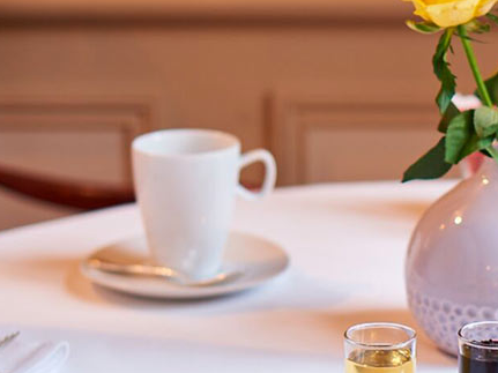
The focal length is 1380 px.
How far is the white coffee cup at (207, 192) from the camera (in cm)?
140.9
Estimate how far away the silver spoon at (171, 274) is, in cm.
143.8
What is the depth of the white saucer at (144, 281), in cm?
146.9
